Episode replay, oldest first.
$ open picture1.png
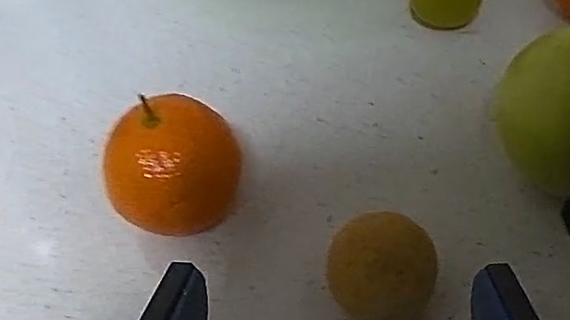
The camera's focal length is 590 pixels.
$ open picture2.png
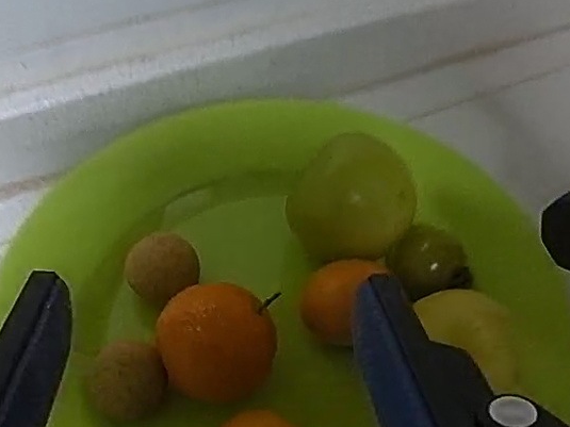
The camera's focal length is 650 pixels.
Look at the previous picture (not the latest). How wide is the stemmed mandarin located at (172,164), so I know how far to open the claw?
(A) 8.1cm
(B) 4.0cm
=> (B)
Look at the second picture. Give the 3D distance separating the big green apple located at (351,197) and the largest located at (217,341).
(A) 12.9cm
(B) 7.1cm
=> (B)
